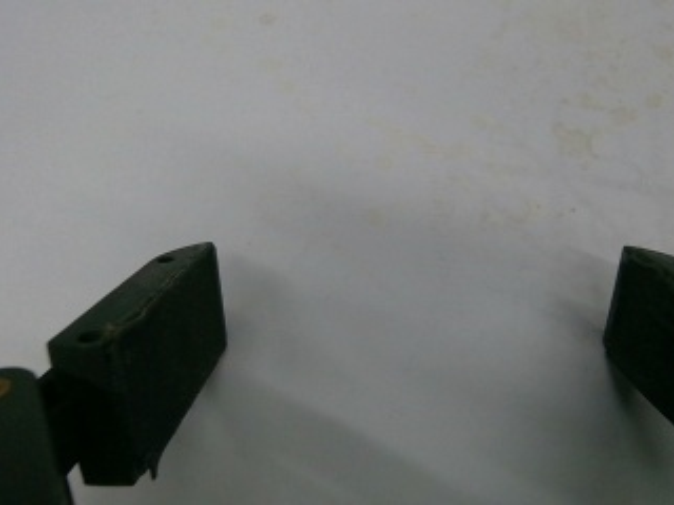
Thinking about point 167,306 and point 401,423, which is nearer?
point 167,306

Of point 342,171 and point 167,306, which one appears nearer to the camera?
point 167,306

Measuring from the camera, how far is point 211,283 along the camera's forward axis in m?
0.091

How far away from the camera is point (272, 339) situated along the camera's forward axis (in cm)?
10.9

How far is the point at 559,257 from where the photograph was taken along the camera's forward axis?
111 mm

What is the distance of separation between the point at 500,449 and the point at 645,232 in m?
0.067

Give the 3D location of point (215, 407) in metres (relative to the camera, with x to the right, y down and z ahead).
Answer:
(-0.027, 0.034, 0.104)

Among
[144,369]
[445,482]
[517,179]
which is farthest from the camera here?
[517,179]

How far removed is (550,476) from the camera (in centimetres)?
9.2

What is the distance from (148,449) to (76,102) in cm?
11.6

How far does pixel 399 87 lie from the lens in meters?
0.137

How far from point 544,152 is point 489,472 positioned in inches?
3.32

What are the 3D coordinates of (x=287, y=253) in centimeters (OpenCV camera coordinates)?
(-1.2, 0.0, 11.8)

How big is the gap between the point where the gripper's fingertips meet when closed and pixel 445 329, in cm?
1.5

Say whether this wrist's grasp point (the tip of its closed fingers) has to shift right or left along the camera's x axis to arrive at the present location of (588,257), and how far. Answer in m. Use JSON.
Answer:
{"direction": "right", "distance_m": 0.045}

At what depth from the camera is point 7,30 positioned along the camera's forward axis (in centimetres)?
15.8

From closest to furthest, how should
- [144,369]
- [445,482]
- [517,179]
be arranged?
[144,369], [445,482], [517,179]

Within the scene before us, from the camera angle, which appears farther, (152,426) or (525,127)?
(525,127)

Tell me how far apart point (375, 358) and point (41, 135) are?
0.116 m

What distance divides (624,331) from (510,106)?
7.7 centimetres

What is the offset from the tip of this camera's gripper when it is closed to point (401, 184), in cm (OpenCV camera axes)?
(-0.1, -2.5, 1.2)

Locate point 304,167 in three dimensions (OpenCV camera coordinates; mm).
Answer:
(-9, -24, 128)

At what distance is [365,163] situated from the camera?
0.416ft

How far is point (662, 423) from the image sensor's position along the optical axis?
0.281 ft

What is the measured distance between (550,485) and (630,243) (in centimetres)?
6.2

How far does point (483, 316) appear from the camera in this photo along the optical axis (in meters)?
0.107

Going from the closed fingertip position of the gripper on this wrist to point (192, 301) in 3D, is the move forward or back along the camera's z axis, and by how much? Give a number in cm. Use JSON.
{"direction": "back", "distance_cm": 2.8}
